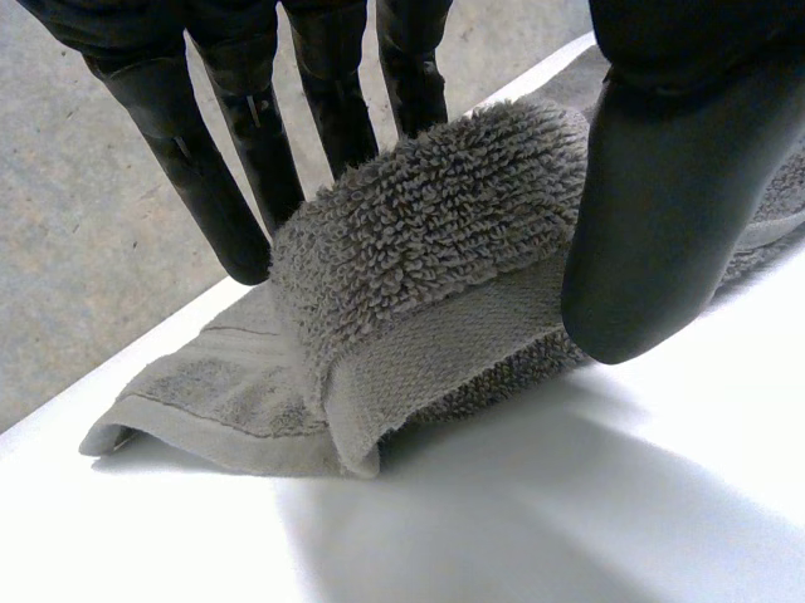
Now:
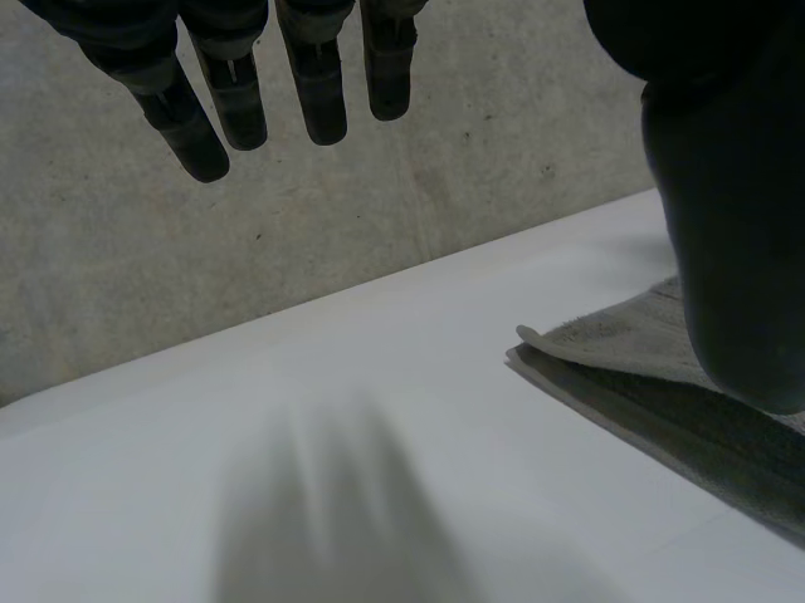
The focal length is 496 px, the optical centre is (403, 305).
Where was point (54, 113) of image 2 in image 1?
out of view
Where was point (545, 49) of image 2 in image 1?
out of view
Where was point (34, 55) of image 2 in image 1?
out of view
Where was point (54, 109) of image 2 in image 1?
out of view
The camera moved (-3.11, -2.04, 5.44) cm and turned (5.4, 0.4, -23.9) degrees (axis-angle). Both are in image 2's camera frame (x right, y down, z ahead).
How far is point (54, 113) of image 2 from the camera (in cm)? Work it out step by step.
In image 1: out of view, so can't triangulate
Estimated depth ≈ 53.2 cm
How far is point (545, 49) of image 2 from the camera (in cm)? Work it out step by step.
In image 1: out of view, so can't triangulate
Estimated depth ≈ 67.9 cm
